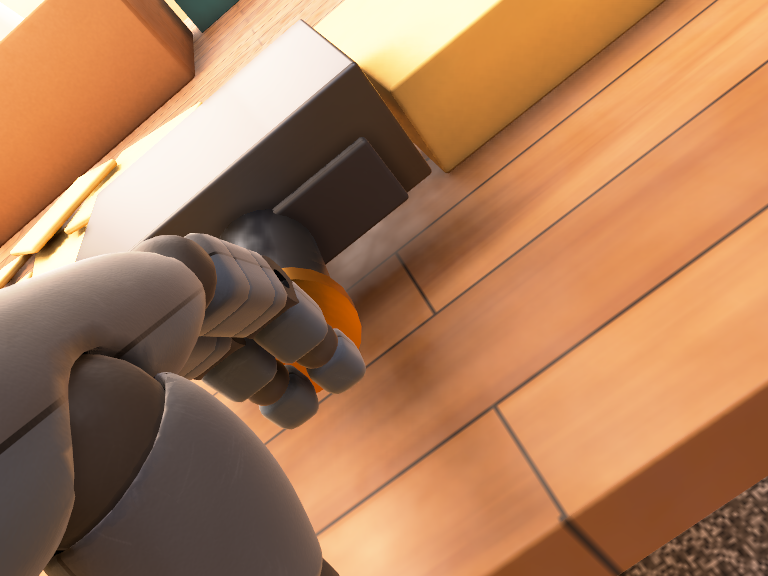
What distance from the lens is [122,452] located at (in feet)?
0.212

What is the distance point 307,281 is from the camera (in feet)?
0.616

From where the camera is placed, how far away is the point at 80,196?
2.462 ft

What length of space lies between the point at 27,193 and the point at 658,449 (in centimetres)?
112.7

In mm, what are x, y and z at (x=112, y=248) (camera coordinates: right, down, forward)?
(-118, -17, 251)

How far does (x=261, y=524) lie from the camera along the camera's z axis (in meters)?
0.072

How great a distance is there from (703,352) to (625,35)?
20.8 centimetres

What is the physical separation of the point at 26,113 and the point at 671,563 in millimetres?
1207

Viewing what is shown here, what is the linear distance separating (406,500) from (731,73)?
222mm

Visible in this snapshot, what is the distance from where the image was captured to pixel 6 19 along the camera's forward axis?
1405 millimetres

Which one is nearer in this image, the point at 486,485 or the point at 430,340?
the point at 486,485

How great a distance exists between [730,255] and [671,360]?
44 mm

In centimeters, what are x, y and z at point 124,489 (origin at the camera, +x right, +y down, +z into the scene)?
(-2.9, 2.3, 6.5)

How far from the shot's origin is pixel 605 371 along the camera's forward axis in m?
0.191

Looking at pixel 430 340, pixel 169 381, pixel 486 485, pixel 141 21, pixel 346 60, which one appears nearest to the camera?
pixel 169 381

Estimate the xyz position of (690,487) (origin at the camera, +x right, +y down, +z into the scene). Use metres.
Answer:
(0.095, 0.062, 0.178)

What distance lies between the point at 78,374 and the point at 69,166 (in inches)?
43.35

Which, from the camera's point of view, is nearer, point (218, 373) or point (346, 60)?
point (218, 373)

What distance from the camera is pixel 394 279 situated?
292 millimetres

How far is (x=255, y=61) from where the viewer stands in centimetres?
32.2

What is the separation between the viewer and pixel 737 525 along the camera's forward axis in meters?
0.780

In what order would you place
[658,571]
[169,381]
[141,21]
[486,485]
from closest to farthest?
[169,381]
[486,485]
[658,571]
[141,21]
